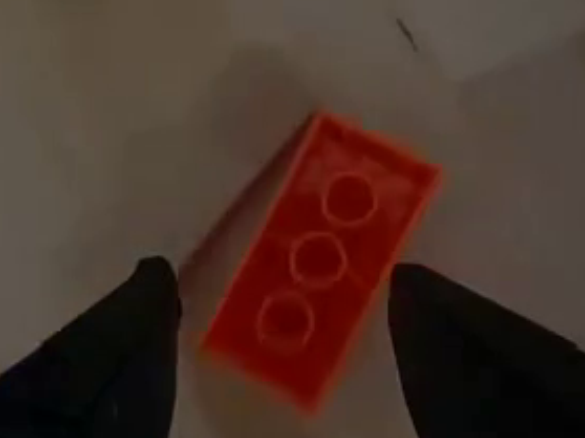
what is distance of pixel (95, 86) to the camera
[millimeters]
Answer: 187 millimeters
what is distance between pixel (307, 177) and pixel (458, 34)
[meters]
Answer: 0.060 meters
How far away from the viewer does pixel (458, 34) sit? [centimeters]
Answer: 18.1 centimeters
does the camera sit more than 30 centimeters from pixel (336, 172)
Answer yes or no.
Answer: no
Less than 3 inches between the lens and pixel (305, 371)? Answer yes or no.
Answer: no
